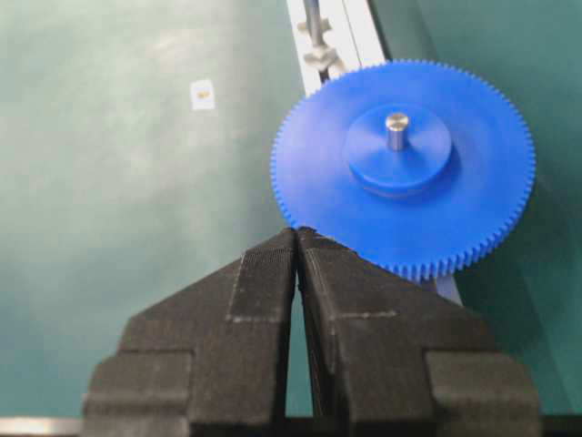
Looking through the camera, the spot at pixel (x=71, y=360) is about 14 inches away.
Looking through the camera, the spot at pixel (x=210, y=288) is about 4 inches away.
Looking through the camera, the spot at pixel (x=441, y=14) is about 18 inches away.
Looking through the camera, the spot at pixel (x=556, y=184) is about 15 inches away.
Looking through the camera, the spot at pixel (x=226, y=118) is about 18 inches away.
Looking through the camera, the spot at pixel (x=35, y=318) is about 15 inches away.
